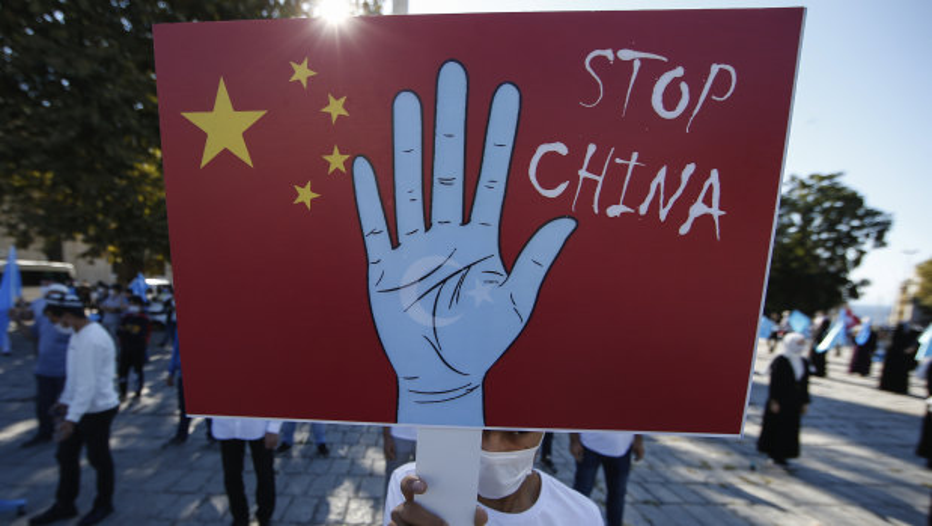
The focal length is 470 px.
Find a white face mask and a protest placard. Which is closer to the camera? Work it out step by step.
White face mask: at (505, 470), depth ≈ 71.6 cm
Protest placard: at (476, 213), depth ≈ 54.5 cm
Comparison: 54.5 < 71.6
Closer to the camera: protest placard
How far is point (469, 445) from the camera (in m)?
0.571
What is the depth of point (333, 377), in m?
0.564
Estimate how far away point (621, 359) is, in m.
0.555
